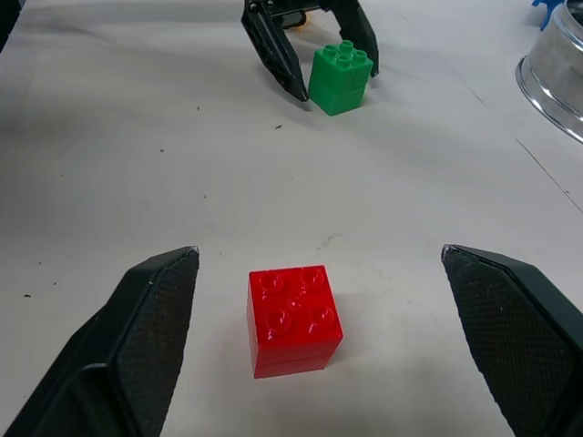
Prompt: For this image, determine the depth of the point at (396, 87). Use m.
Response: 0.322 m

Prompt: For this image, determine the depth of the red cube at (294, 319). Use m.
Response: 0.127 m

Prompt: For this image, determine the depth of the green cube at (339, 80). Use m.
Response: 0.255 m

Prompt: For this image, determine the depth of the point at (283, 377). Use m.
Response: 0.150 m

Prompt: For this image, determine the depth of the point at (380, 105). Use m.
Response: 0.300 m

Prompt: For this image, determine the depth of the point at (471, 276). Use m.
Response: 0.087 m

